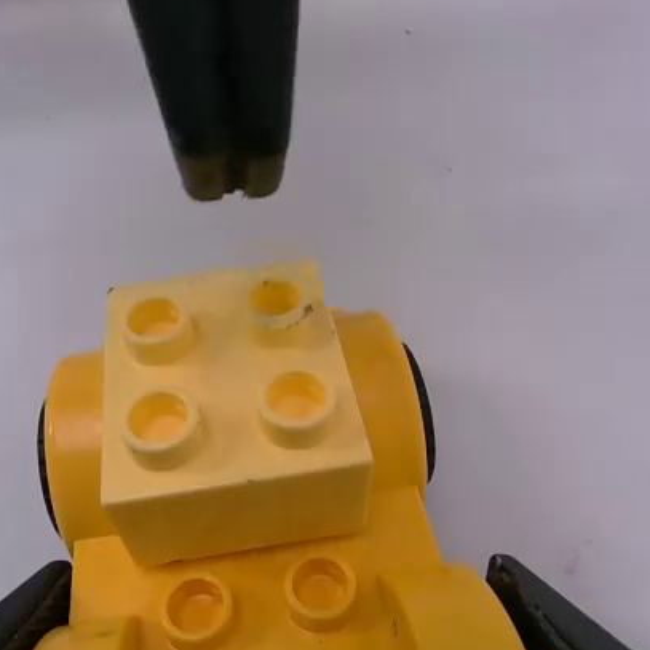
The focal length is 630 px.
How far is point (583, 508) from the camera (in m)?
0.11
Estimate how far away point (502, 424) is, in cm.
12.2
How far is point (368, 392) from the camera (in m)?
0.09
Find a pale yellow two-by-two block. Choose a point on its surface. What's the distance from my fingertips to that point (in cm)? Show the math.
Where the fingertips would meet: pixel (279, 594), depth ≈ 9.5 cm
Pale yellow two-by-two block: pixel (233, 424), depth ≈ 7.9 cm
Forward = object depth - fingertip depth = 7.9 - 9.5 = -1.6 cm
Right of the fingertips ≈ -0.6 cm
Down from the fingertips ≈ -2.7 cm
Total distance = √(forward² + right² + down²) = √((-1.6)² + (-0.6)² + (-2.7)²) = 3.2 cm
